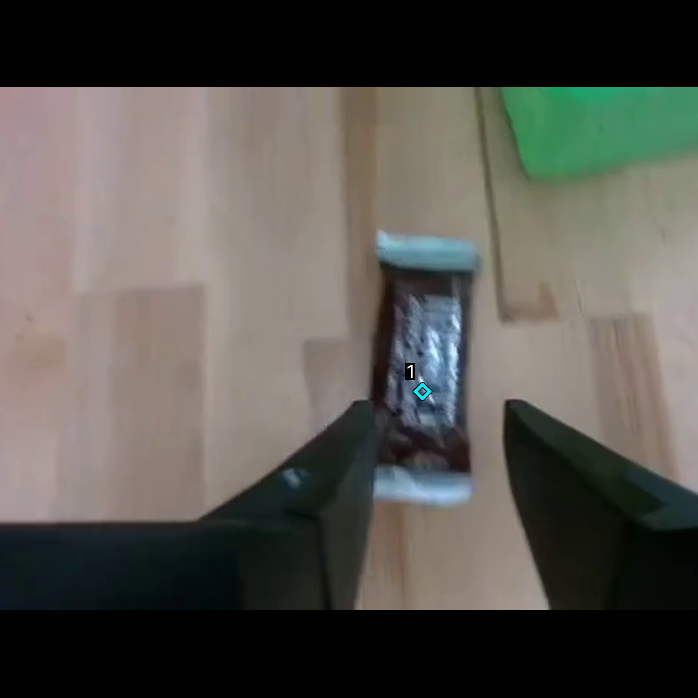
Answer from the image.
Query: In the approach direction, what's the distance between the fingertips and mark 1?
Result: 2.1 cm
